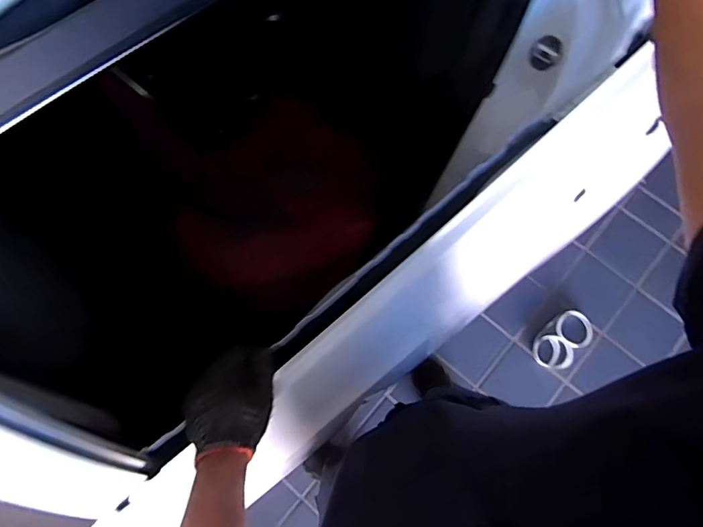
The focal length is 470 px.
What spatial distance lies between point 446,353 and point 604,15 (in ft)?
3.492

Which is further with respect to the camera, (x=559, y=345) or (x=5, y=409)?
(x=559, y=345)

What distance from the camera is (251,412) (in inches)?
20.59

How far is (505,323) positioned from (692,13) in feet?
4.372

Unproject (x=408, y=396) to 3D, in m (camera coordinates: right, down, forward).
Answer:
(0.182, 0.427, 1.507)

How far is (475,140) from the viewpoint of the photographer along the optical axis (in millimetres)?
979

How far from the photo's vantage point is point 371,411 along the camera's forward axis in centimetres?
148.7

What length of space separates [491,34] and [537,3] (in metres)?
0.084

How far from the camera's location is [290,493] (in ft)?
4.843

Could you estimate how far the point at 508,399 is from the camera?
154.4 cm

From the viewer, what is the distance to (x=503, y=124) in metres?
0.936

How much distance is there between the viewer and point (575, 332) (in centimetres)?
156.3

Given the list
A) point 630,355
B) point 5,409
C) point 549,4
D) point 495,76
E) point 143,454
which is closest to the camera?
point 5,409

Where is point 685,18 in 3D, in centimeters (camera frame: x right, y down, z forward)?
(24.3, -17.8, 34.2)

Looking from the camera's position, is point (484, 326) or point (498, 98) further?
point (484, 326)

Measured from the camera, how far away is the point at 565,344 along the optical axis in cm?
155.0

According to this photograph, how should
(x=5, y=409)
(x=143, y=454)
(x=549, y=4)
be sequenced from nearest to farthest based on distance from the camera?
(x=5, y=409), (x=143, y=454), (x=549, y=4)

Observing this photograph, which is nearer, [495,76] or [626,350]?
[495,76]

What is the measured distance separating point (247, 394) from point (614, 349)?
1.426 meters

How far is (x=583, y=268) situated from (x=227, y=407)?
1464 millimetres

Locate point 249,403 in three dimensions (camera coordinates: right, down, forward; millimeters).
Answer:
(-114, 156, 525)

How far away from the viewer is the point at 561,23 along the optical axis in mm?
811

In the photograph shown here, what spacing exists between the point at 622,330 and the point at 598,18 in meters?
1.105
